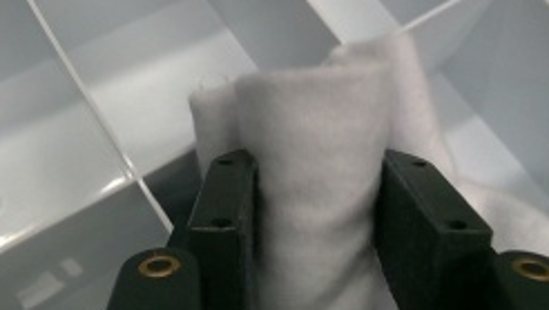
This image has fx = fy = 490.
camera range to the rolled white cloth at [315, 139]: 4 inches
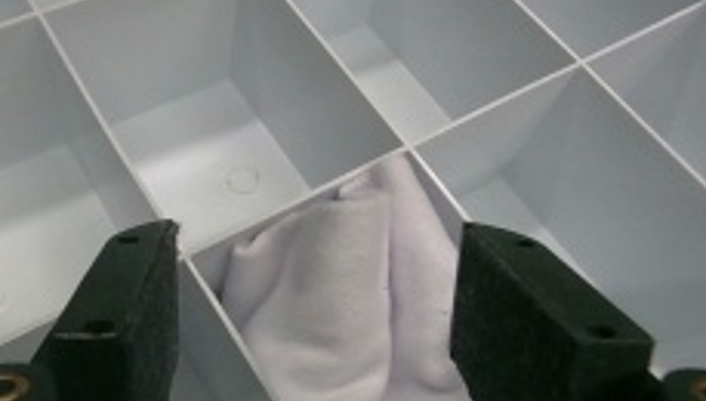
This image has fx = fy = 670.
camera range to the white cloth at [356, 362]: 8 inches
